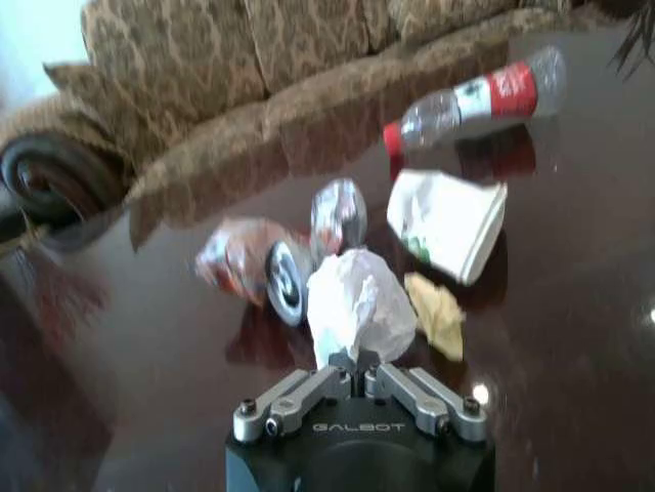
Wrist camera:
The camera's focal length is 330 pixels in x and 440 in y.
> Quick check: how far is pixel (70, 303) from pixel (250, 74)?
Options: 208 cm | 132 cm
132 cm
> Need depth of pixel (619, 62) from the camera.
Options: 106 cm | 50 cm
50 cm
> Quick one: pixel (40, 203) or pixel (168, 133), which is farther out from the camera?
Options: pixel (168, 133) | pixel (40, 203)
pixel (168, 133)
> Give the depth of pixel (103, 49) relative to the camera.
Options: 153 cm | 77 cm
153 cm
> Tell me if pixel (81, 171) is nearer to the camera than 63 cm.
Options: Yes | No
No
